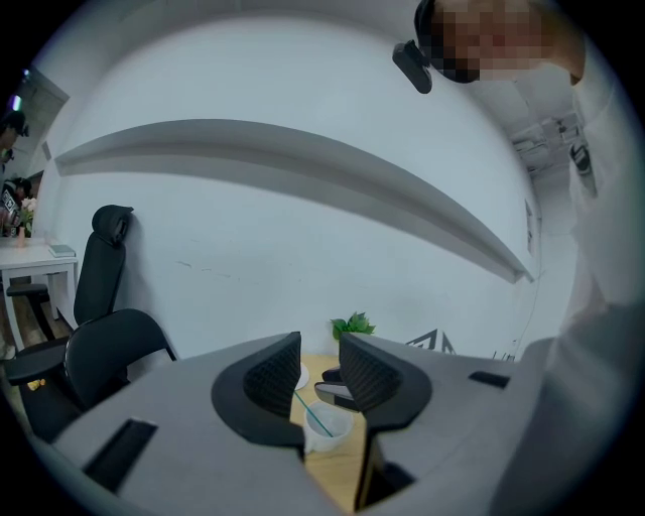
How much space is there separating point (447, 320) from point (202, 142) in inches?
60.92

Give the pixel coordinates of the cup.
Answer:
(328, 424)

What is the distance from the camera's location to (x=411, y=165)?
0.452 m

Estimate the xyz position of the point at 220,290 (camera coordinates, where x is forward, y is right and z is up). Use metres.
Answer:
(0.509, -0.390, -0.126)

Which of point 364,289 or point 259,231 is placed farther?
point 364,289

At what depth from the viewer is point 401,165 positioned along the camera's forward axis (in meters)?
0.442

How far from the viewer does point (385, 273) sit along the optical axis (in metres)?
0.617

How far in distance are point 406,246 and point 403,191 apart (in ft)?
0.789

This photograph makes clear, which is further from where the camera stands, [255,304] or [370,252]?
[370,252]

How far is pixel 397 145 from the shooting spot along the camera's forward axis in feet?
1.449

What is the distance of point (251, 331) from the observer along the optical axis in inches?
20.99

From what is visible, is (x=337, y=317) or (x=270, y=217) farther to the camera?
(x=337, y=317)

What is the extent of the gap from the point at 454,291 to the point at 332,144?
955 millimetres

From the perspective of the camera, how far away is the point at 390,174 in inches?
19.68

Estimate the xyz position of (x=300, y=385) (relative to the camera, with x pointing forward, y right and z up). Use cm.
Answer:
(42.5, -7.5, -43.5)

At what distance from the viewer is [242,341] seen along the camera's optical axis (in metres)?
0.528

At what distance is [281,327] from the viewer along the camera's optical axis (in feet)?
1.813

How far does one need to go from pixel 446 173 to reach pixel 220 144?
0.963 m
